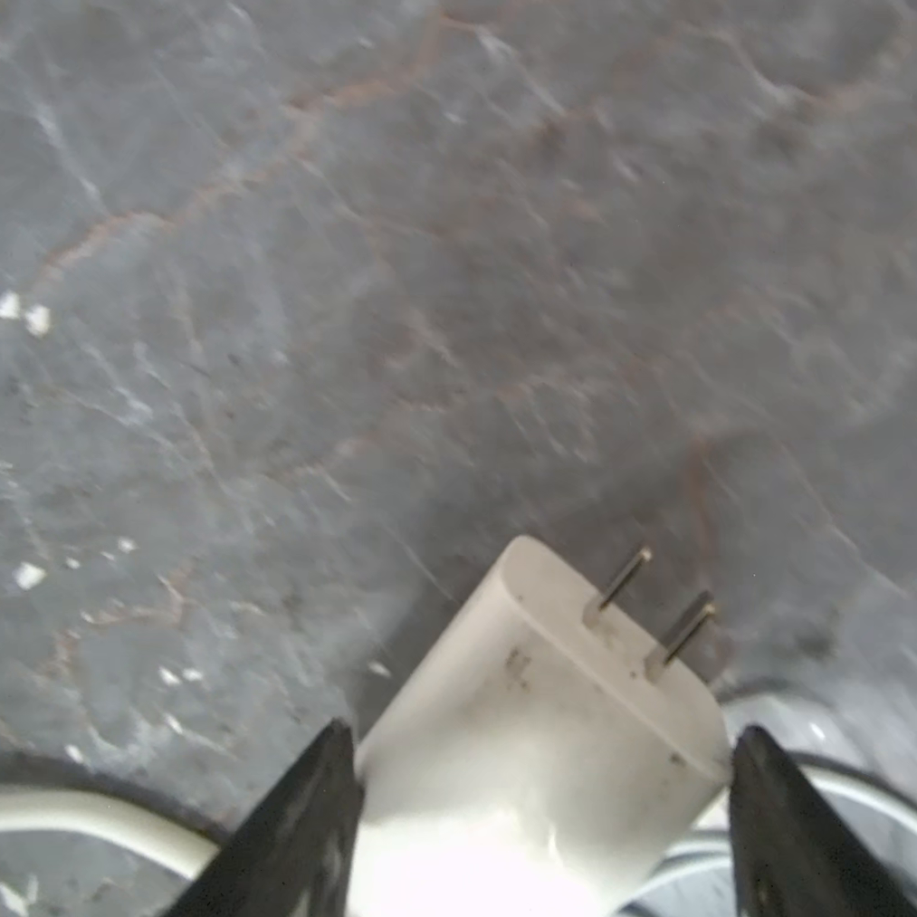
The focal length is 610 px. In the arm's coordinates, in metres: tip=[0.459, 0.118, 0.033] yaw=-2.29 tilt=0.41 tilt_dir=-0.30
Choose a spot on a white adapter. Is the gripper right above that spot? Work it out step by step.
White adapter: at (544, 752)
Where the gripper would land: (538, 749)
Error right in the picture ≈ 0.002 m
Error up in the picture ≈ 0.005 m
Picture right, in the arm's axes = (cos(yaw), sin(yaw)) = (cos(-2.29), sin(-2.29)) = (-0.659, -0.752)
Picture up, in the arm's axes = (-sin(yaw), cos(yaw)) = (0.752, -0.659)
Move = error right × picture right + error up × picture up = 0.002 × (-0.659, -0.752) + 0.005 × (0.752, -0.659) = (0.002, -0.005) m
Goal = tip + move = (0.459, 0.118) + (0.002, -0.005) = (0.461, 0.113) m
Distance to move = √(0.002² + (-0.005)²) = 0.005 m
Lined up (within 0.02 m)? 0.005 < 0.02, so yes
